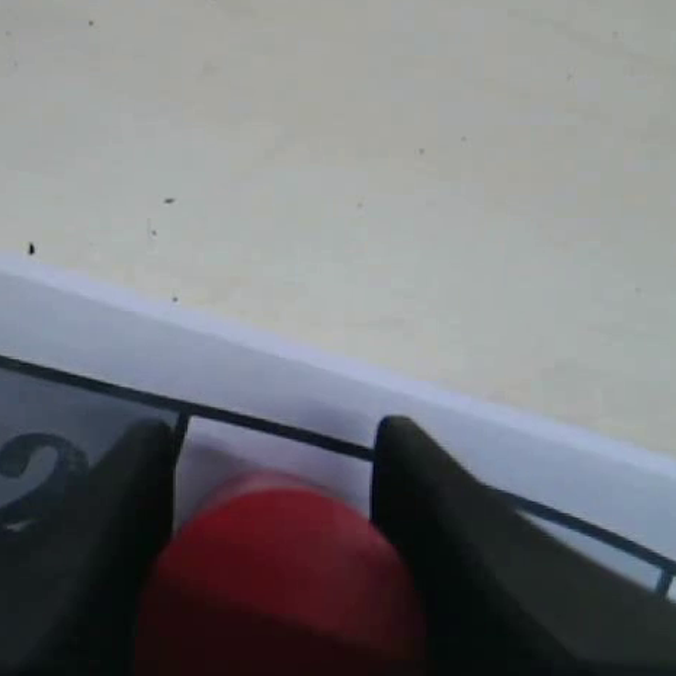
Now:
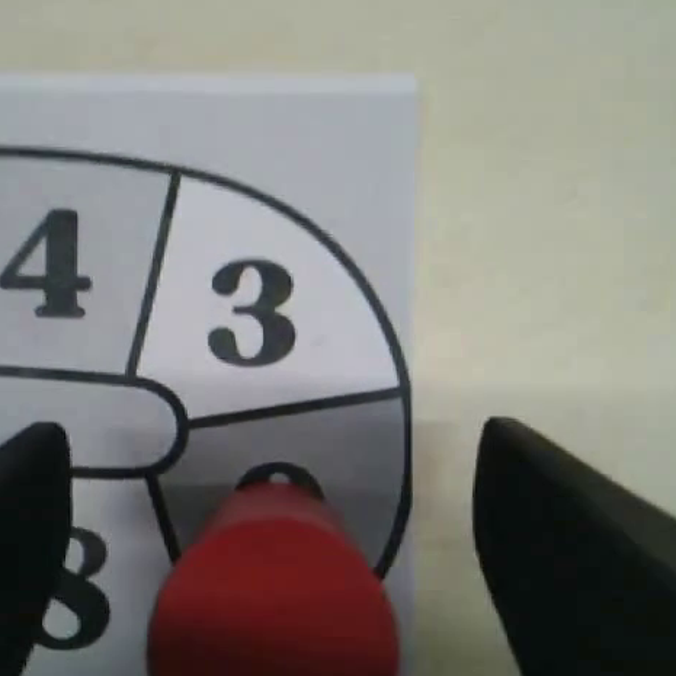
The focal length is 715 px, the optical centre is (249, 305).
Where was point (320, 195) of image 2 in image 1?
out of view
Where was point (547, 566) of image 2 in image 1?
on the gripper
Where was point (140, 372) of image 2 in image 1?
out of view
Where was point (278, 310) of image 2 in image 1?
out of view
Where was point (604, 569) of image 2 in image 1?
on the gripper
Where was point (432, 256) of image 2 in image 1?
out of view
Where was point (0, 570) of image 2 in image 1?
on the gripper
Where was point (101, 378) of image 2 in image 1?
out of view
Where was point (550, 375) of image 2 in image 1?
out of view
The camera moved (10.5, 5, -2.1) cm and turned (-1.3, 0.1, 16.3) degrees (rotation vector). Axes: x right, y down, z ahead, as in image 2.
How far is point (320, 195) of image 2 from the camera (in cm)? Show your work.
Same point in image 1: out of view, so can't triangulate
Depth ≈ 15.6 cm
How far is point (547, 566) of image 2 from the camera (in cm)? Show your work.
Same point in image 1: it moves with the camera, so can't triangulate
Depth ≈ 9.5 cm
